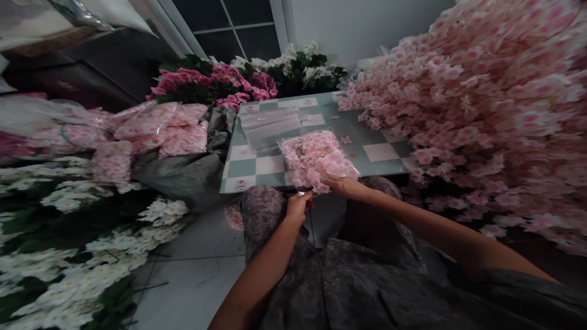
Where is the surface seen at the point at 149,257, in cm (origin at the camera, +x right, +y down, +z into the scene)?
(-76.7, 66.3, 87.3)

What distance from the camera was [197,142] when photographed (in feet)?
2.313

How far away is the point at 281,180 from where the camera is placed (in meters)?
0.532

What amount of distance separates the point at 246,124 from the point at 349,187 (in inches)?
23.63

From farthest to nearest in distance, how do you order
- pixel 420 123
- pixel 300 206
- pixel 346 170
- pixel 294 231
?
pixel 420 123 → pixel 346 170 → pixel 300 206 → pixel 294 231

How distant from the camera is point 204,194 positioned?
0.781 m

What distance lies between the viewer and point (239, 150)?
2.128ft

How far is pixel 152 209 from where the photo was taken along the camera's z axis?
2.307ft

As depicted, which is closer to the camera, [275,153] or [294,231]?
[294,231]

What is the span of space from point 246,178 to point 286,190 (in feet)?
0.505

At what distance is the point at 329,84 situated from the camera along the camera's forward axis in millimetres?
1046

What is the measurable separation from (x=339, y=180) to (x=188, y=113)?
0.758 meters

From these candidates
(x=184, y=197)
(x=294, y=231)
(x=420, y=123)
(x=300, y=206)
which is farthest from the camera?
(x=184, y=197)

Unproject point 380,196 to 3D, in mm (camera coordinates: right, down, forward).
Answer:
(208, 100, 349)

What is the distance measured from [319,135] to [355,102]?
13.44 inches

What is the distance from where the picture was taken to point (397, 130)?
0.558 meters

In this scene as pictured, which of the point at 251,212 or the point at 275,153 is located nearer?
the point at 251,212

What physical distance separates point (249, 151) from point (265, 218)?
1.215 ft

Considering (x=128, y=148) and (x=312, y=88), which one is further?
(x=312, y=88)

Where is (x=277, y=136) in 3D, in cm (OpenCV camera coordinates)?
(-6.6, -16.1, 67.6)

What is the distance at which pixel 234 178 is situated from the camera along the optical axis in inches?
22.21

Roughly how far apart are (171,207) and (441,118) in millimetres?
1174

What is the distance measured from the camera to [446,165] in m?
0.429
